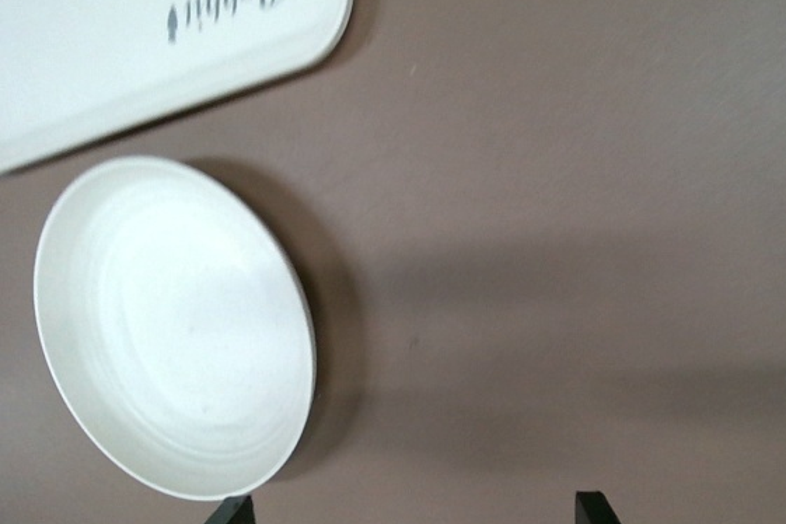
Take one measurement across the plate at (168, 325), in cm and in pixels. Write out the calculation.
Actual span ≈ 19.5 cm
Opposite edges: (86, 173), (263, 483)
Span in the image = √((263 − 86)² + (483 − 173)²) = 357 px
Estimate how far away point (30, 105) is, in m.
0.325
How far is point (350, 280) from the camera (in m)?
0.280
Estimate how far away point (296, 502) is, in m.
0.327
